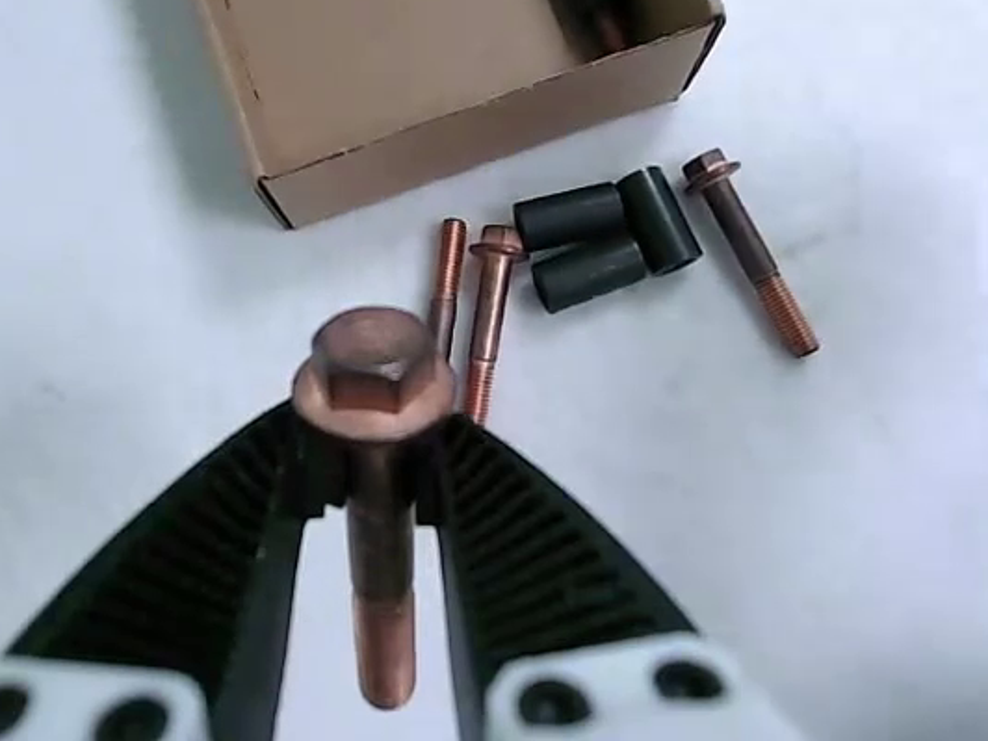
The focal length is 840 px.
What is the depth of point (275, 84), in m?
0.330
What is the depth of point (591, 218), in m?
0.291
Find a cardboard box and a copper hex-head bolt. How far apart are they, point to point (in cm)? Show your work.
Cardboard box: at (396, 52), depth ≈ 32.7 cm
Copper hex-head bolt: at (708, 173), depth ≈ 29.4 cm
Offset across the image ≈ 12.1 cm
Depth offset = 32.7 - 29.4 = 3.3 cm
Total distance = √(offset across the image² + depth offset²) = √(12.1² + 3.3²) = 12.5 cm
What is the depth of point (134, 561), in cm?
9.3
